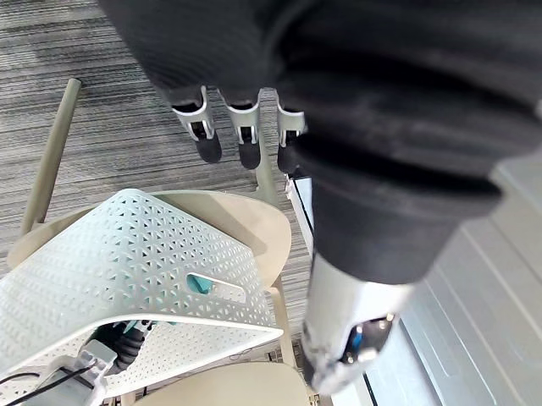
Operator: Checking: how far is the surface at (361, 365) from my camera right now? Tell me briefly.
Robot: The surface at (361, 365) sits 127 mm from the camera.
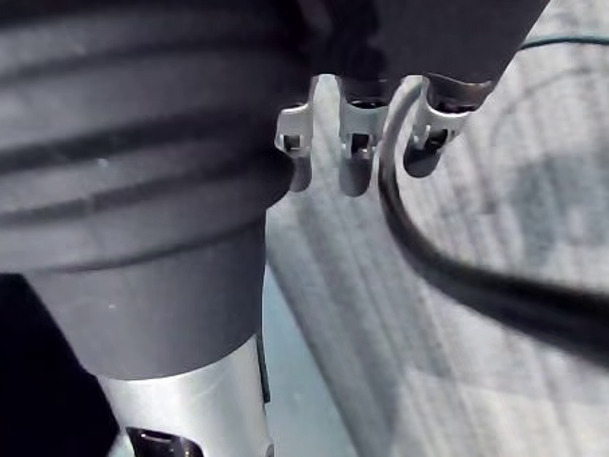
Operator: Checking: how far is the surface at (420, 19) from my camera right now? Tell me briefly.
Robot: The surface at (420, 19) sits 78 mm from the camera.
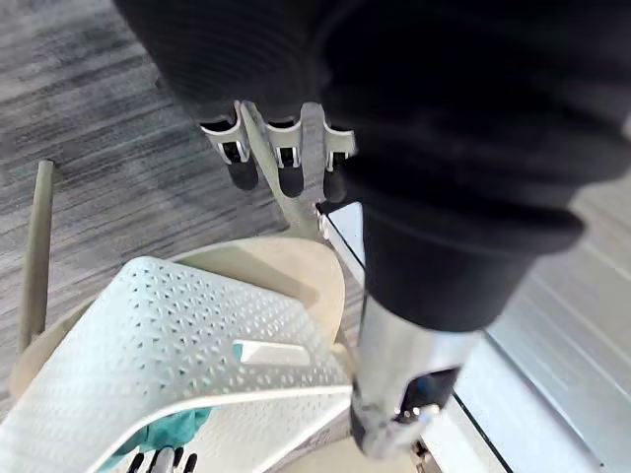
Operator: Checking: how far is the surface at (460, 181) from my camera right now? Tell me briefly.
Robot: The surface at (460, 181) sits 58 mm from the camera.
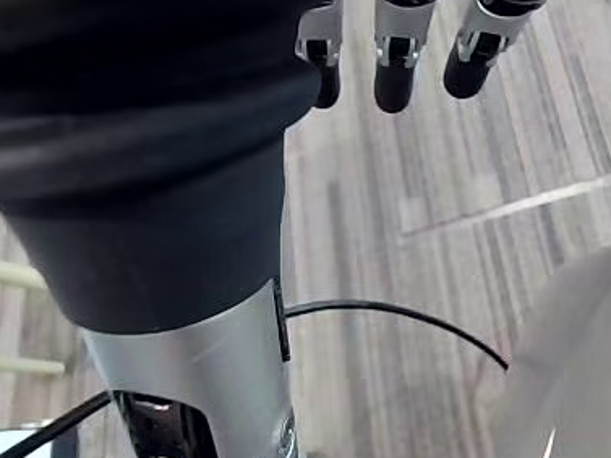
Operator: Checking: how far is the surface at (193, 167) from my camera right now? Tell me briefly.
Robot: The surface at (193, 167) sits 72 mm from the camera.
